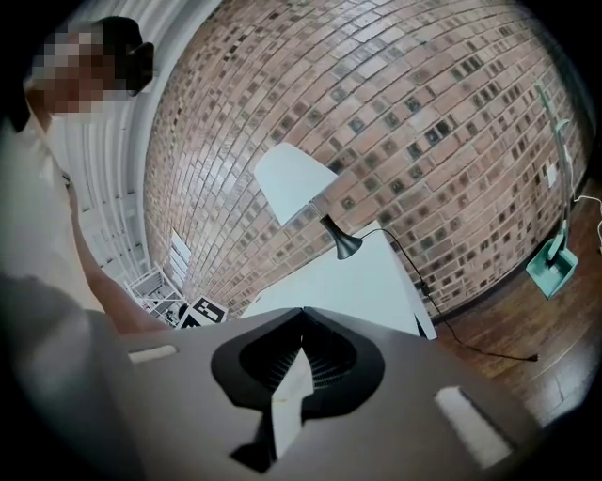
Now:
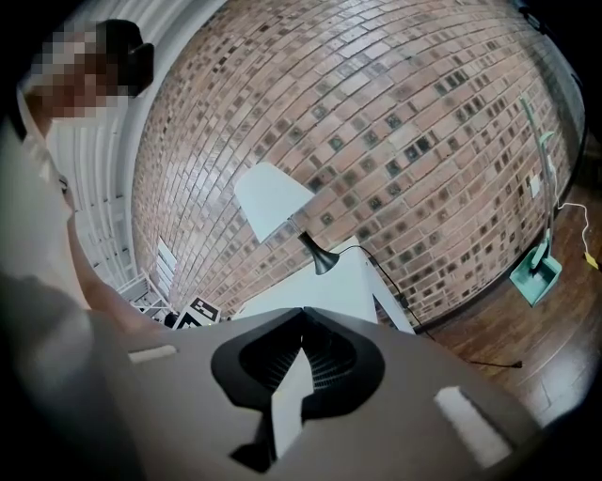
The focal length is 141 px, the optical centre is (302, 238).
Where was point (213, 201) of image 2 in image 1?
[228, 189]
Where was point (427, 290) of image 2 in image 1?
[446, 279]
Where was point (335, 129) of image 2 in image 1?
[355, 111]
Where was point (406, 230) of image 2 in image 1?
[428, 215]
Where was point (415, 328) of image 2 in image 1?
[432, 318]
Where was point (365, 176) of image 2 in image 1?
[387, 158]
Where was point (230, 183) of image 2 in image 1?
[246, 170]
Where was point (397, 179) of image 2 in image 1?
[419, 162]
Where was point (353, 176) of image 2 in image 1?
[374, 158]
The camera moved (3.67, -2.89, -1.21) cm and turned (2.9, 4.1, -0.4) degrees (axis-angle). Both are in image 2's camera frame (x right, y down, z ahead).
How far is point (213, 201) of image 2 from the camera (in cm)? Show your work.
Same point in image 1: (228, 189)
Lens distortion: too large to triangulate
Depth ≈ 62.4 cm
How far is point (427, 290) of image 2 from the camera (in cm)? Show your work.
Same point in image 1: (446, 279)
Lens distortion: too large to triangulate
Depth ≈ 48.7 cm
